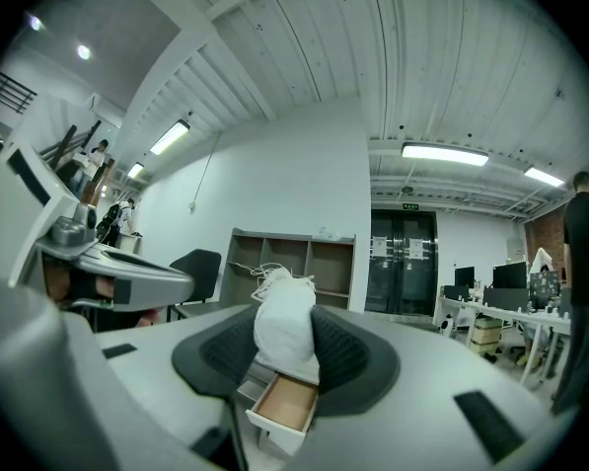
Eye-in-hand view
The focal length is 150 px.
[request] Locate the dark double door with one point.
[reply] column 402, row 274
[request] Locate any white sheets and estimate the distance from the camera (m).
[reply] column 380, row 246, 3.2 metres
[request] Where in the image can you see the small green sign?
[reply] column 410, row 207
